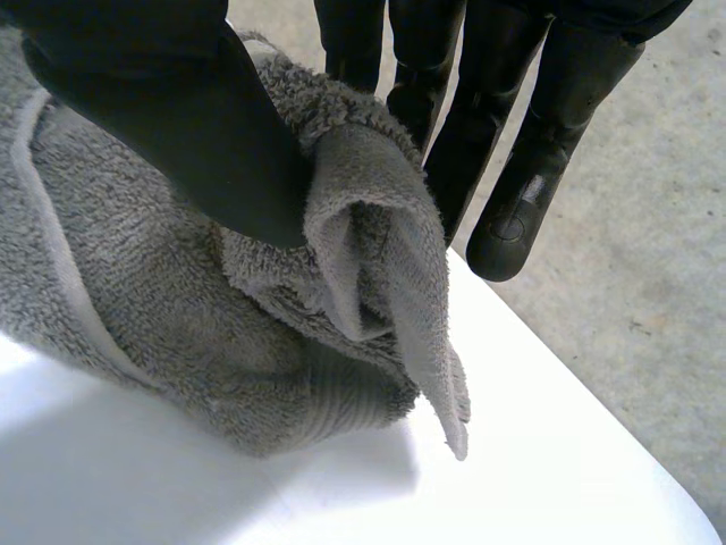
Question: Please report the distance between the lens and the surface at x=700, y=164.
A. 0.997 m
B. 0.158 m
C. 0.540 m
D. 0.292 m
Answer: C. 0.540 m

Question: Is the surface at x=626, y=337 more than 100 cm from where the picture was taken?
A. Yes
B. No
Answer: B. No

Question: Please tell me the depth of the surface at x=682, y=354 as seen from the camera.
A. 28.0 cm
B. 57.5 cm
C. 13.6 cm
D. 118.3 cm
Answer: B. 57.5 cm

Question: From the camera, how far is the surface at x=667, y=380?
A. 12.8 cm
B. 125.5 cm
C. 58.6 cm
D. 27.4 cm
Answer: C. 58.6 cm

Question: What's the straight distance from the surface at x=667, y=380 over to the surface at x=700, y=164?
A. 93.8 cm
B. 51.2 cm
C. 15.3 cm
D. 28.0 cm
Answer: D. 28.0 cm

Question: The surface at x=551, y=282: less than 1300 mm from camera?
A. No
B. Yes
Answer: B. Yes

